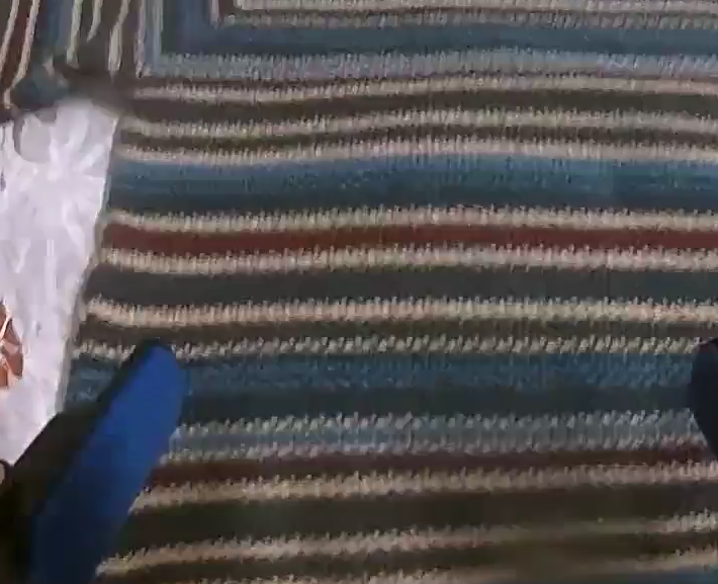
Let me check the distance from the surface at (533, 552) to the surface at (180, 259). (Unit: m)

Between the surface at (533, 552) and the surface at (180, 259), the distance is 0.205 m.

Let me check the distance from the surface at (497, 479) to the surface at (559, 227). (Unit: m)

Between the surface at (497, 479) and the surface at (559, 227), the distance is 0.119 m.

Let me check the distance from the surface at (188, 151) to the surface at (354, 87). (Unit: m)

Between the surface at (188, 151) and the surface at (354, 87), the distance is 0.096 m.

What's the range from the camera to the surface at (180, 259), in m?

In camera coordinates, the surface at (180, 259) has a depth of 0.294 m.

